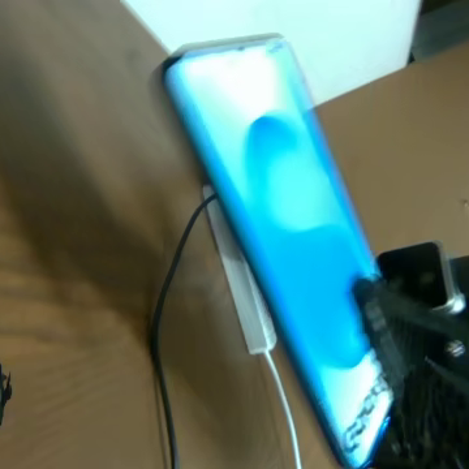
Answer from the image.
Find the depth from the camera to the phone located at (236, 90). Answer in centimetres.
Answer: 14.3
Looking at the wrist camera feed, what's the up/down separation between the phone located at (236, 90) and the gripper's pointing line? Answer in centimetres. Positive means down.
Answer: -5.3
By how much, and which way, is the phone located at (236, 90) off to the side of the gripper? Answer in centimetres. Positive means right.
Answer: 1.1
